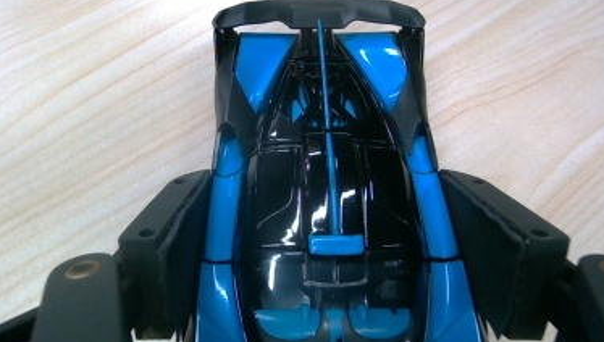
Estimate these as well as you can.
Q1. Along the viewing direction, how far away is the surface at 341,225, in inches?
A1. It's 3.1 in away.

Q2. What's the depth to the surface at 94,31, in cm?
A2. Estimated at 14.9 cm.

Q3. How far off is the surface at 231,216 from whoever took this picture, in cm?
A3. Roughly 8.3 cm from the viewpoint.

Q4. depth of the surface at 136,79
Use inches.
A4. That's 5.5 in.

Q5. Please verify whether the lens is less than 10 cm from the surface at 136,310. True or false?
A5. true

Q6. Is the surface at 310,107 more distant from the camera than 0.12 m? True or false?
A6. false

